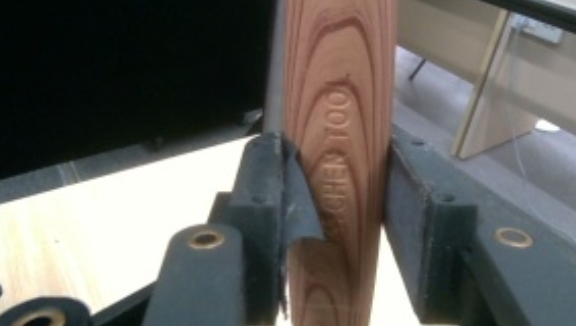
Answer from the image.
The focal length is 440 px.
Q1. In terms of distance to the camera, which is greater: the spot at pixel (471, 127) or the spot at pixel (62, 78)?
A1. The spot at pixel (471, 127)

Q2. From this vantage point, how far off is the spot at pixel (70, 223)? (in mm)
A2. ~515 millimetres

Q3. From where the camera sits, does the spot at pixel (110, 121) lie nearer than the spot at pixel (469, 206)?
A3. No

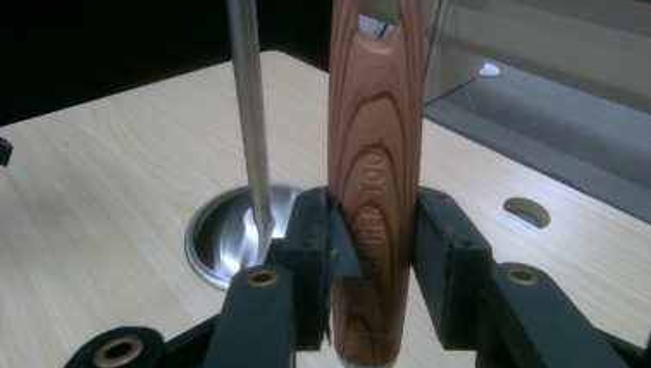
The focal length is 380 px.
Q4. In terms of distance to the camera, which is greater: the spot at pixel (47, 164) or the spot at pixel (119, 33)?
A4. The spot at pixel (119, 33)

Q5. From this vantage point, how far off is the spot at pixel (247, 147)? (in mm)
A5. ~301 millimetres

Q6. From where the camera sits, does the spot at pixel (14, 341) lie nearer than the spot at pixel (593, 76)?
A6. Yes

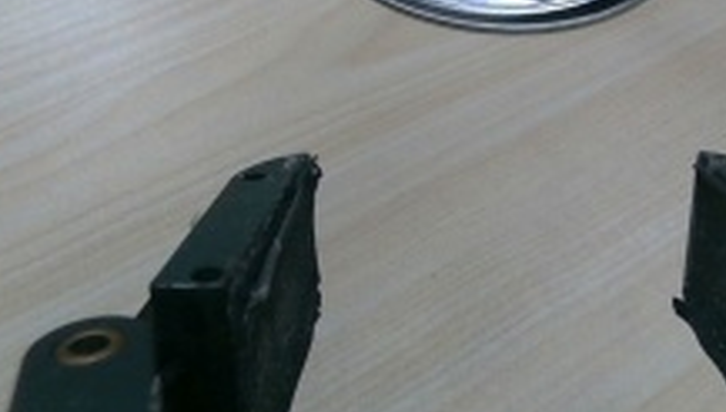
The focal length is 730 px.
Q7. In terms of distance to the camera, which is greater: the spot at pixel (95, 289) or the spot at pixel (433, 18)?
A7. The spot at pixel (433, 18)

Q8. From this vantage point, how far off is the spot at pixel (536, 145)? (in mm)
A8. ~213 millimetres

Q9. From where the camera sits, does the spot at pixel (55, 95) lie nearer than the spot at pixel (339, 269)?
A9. No

